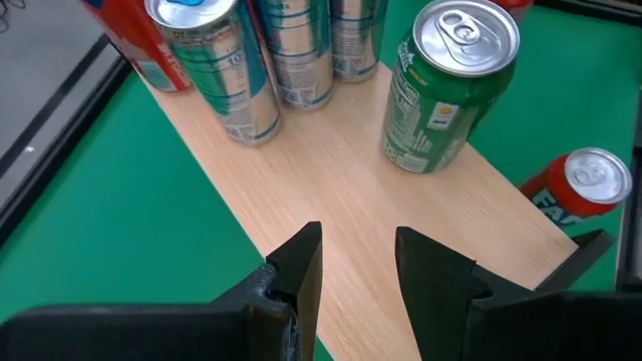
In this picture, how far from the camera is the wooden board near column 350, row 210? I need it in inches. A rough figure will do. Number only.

10

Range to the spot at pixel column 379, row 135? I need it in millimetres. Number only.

287

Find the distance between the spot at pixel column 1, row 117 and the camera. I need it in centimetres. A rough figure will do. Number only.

156

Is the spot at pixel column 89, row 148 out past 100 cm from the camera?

No

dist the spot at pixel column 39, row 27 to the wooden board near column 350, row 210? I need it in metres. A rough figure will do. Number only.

2.33

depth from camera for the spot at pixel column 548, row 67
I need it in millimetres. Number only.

473

